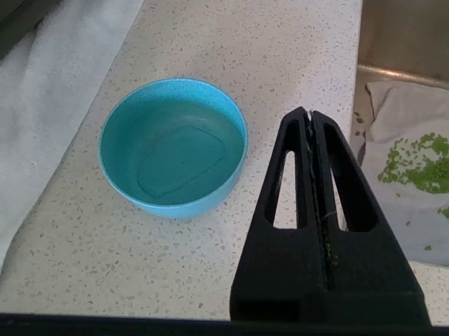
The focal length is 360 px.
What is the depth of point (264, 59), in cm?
38.2
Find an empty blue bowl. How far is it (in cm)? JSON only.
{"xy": [172, 147], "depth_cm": 31.4}
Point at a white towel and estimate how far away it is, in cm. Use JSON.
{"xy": [1, 130], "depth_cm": 31.3}
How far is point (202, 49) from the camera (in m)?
0.38
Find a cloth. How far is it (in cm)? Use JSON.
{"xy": [437, 232], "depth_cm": 51.5}
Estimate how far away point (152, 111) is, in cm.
30.3
